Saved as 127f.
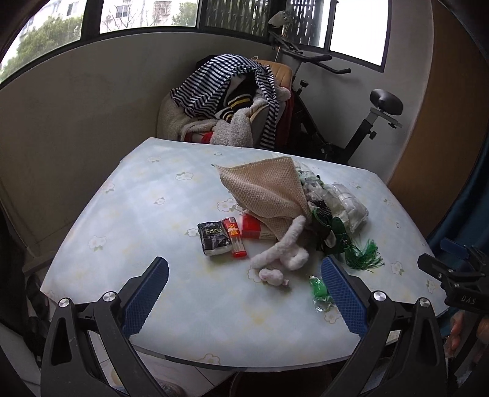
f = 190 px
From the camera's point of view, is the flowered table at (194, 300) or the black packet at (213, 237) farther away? black packet
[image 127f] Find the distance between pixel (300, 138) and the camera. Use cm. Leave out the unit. 112.4
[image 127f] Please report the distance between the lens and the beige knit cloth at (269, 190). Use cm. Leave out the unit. 31.6
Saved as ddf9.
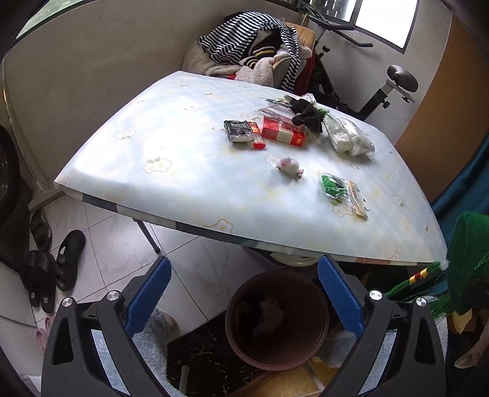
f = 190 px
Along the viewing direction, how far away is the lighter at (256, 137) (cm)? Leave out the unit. 33.7
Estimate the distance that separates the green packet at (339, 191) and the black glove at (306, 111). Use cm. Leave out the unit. 19.6
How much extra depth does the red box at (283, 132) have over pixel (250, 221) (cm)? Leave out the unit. 9.9
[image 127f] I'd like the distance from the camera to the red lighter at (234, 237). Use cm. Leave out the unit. 31.5
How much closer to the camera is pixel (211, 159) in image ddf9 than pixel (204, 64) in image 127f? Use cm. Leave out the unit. 45.8
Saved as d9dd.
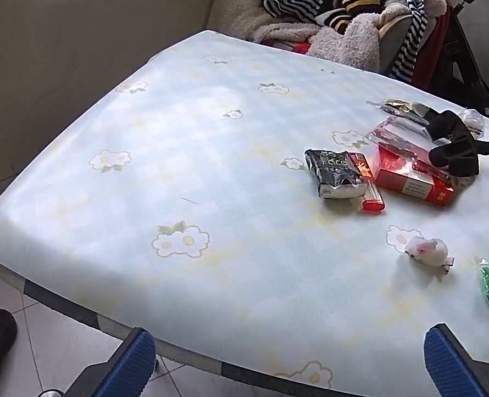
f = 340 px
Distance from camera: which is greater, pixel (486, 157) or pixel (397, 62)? pixel (397, 62)
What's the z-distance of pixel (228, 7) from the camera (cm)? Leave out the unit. 89.7
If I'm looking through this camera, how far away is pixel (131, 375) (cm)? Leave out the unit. 8.9
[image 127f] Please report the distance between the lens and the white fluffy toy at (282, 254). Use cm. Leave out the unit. 27.0
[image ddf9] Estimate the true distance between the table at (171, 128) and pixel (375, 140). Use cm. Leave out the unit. 61.7
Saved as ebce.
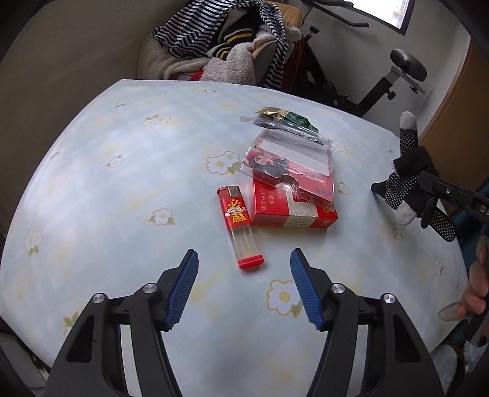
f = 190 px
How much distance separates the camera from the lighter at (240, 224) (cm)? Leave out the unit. 16.7
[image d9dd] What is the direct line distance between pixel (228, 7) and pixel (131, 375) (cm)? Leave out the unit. 102.2
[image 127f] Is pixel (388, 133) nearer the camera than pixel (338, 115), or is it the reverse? pixel (388, 133)
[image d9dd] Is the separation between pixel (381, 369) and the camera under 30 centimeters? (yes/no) yes
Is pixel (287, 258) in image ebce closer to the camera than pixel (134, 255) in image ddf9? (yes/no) yes
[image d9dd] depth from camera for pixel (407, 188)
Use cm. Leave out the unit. 32.3
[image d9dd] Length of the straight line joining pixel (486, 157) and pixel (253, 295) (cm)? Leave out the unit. 42.5
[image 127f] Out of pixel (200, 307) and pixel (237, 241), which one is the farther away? pixel (237, 241)
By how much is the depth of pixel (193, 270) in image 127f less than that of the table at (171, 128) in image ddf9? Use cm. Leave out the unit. 6.3
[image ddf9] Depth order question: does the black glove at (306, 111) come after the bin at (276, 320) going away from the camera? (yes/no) no
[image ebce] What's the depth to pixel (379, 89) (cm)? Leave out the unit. 59.0
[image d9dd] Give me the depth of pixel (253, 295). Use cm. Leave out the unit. 23.5
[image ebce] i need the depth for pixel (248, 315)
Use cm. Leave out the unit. 13.2
